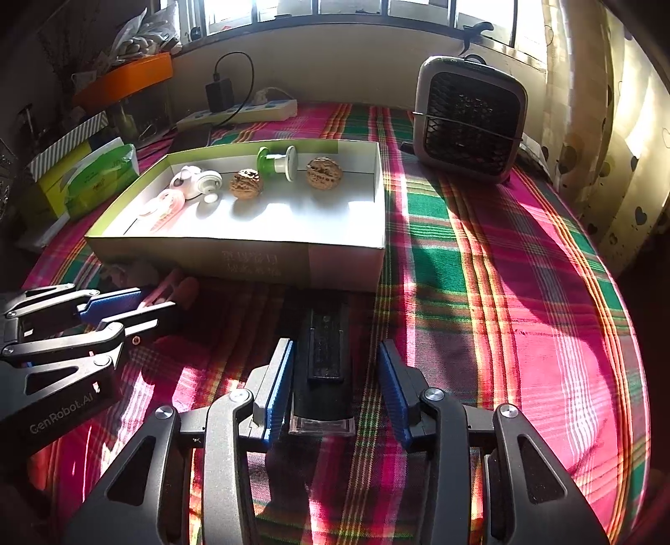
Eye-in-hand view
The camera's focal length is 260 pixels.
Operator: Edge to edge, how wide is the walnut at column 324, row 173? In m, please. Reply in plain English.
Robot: The walnut at column 324, row 173 measures 0.030m across.
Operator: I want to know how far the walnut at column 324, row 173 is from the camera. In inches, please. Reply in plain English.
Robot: Relative to the camera, the walnut at column 324, row 173 sits at a depth of 7.9in.
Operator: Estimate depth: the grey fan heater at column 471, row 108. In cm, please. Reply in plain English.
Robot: The z-distance from the camera to the grey fan heater at column 471, row 108 is 18.2cm.
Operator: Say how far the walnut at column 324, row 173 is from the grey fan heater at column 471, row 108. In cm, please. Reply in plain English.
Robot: Between the walnut at column 324, row 173 and the grey fan heater at column 471, row 108, the distance is 16.2cm.
